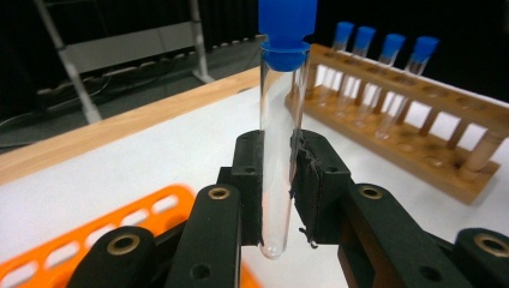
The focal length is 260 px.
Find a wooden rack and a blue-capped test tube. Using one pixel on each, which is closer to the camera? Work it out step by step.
Wooden rack: at (459, 169), depth ≈ 26.3 cm
Blue-capped test tube: at (345, 27), depth ≈ 29.0 cm
Comparison: 26.3 < 29.0
Closer: wooden rack
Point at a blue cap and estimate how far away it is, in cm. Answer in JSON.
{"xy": [395, 39], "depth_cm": 25.9}
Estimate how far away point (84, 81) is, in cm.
182.5
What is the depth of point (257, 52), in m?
2.304
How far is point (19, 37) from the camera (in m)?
1.501
